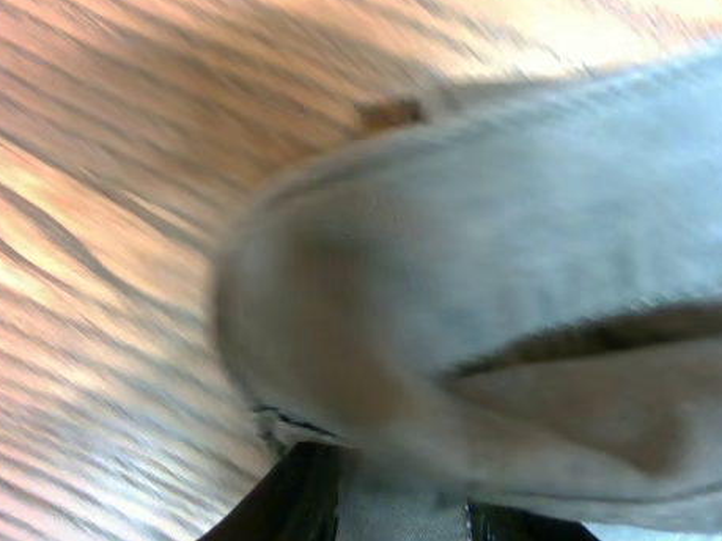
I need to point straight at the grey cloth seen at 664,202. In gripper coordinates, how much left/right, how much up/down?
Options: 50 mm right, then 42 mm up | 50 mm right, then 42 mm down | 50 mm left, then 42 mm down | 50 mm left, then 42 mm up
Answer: 50 mm right, then 42 mm up
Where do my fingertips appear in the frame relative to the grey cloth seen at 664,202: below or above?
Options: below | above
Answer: below
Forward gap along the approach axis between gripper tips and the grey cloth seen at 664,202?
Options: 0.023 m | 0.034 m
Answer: 0.023 m
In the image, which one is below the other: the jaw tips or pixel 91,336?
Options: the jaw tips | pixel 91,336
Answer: the jaw tips
